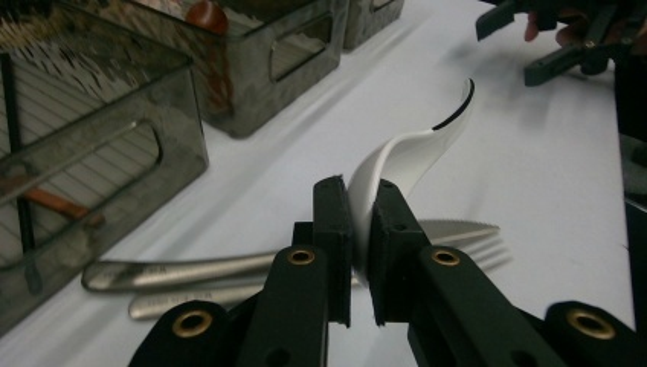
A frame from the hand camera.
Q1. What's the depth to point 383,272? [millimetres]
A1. Approx. 78 millimetres

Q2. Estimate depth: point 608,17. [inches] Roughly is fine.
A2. Approx. 11 inches

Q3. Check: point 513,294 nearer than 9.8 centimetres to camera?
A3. No

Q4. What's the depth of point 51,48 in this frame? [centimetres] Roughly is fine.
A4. Approx. 24 centimetres

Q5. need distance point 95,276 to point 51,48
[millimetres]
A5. Approx. 190 millimetres

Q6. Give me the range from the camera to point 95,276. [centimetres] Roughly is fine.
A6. Approx. 16 centimetres

